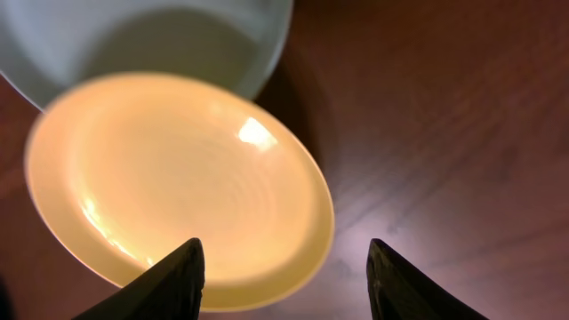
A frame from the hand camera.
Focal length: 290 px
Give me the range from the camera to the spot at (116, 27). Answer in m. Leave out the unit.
0.171
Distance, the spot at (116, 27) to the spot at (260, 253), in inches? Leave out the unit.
6.7
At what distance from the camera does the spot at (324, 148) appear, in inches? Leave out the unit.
7.3
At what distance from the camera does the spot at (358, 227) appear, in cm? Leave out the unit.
20.3
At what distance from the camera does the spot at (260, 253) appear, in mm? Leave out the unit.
200
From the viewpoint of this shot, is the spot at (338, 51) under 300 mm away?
Yes
